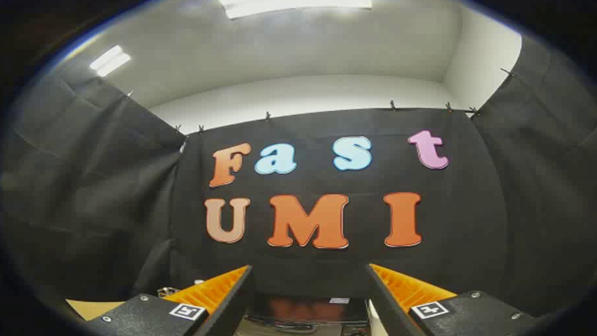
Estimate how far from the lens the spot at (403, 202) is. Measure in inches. 33.0 in
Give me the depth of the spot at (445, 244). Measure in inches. 27.4 in
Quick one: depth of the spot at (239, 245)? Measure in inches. 36.5 in
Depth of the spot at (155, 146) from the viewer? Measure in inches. 45.5 in
